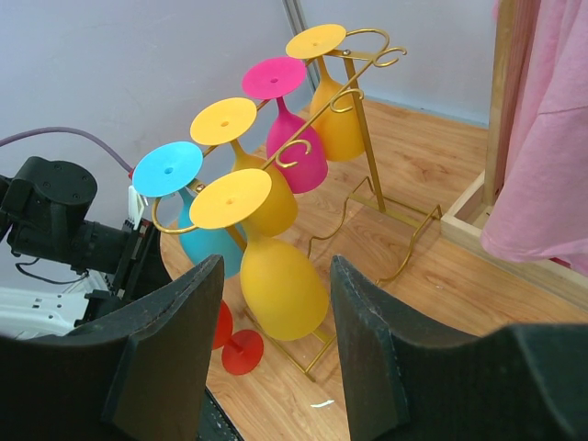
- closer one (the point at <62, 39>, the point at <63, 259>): the point at <63, 259>
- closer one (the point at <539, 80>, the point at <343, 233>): the point at <539, 80>
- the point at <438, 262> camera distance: 0.565 m
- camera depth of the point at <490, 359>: 0.038 m
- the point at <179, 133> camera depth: 0.854 m
